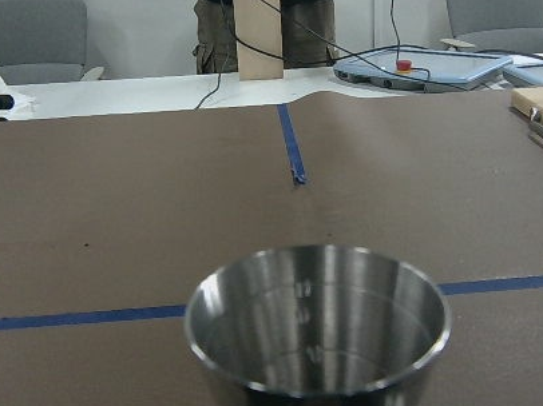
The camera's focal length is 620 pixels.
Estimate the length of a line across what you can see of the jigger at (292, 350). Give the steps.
Physical size ≈ 6.9 cm
Endpoints: (191, 350), (442, 350)
Apparent size = 442 - 191 = 251 px
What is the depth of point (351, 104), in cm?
67.5
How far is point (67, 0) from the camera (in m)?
2.192
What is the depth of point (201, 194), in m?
0.467
